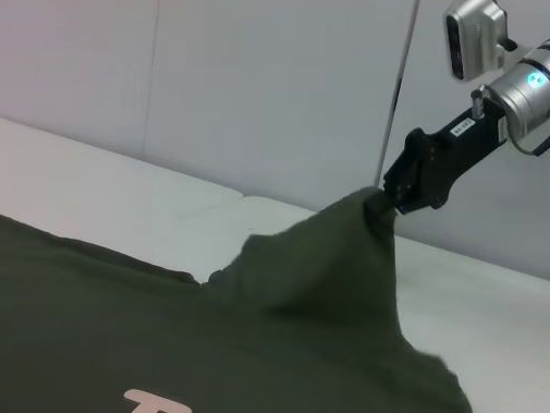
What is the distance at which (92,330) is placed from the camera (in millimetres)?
470

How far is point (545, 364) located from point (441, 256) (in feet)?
0.79

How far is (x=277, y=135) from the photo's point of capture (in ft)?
2.85

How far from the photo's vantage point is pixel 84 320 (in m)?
0.48

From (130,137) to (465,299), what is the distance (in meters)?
0.54

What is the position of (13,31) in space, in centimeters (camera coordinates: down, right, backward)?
(-26.0, -38.7, -100.2)

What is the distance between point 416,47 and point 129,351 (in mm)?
505

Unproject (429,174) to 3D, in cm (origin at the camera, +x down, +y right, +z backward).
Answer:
(-2.6, 12.7, -54.4)

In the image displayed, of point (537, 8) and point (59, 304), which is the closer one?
point (59, 304)

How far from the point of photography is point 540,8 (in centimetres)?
71.7

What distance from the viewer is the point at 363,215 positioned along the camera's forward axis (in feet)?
1.81

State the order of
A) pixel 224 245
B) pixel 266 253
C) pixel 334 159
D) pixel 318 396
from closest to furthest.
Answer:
pixel 318 396 < pixel 266 253 < pixel 224 245 < pixel 334 159

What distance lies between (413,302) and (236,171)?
14.15 inches

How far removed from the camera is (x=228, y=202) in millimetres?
843

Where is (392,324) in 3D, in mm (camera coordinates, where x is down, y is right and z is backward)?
(95, 95, -535)

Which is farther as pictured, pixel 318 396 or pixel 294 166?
pixel 294 166

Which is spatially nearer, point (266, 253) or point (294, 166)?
point (266, 253)

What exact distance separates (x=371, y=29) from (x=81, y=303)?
48.2 centimetres

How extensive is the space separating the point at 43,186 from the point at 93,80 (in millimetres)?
253

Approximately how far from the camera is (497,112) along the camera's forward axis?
53.9 cm

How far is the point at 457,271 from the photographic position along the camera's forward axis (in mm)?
739

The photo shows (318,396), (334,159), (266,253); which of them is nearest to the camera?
(318,396)

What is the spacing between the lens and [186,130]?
3.031 ft
